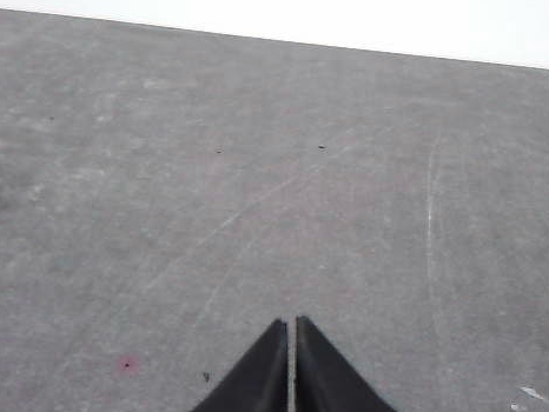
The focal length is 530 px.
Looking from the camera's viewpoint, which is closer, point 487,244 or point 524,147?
point 487,244

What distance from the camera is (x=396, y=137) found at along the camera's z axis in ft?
1.582

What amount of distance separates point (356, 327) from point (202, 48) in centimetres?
45.4

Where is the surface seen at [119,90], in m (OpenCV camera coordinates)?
(-0.147, -0.110, 0.512)

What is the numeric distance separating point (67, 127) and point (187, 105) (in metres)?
0.110

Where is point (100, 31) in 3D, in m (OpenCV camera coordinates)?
(-0.208, -0.210, 0.651)

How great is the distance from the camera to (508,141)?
494 mm

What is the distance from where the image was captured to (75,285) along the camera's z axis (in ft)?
0.952

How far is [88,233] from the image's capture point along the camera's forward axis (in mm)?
329

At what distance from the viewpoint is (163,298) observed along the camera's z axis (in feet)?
0.945

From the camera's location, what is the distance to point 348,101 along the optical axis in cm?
54.3

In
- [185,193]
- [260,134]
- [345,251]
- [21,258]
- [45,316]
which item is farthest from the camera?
[260,134]

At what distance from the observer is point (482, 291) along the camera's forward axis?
1.031 feet

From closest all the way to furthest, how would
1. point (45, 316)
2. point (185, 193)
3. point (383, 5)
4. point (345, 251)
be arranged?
point (45, 316) → point (345, 251) → point (185, 193) → point (383, 5)

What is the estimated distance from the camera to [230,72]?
0.581 meters

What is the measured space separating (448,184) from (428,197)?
32 millimetres

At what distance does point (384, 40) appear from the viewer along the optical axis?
2.246ft

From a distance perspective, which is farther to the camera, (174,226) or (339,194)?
(339,194)

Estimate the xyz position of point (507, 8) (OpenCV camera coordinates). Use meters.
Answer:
(0.286, -0.243, 0.652)

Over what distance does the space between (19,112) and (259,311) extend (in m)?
0.296

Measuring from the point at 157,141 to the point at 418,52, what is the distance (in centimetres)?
40.9

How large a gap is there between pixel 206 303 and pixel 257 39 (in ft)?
1.583
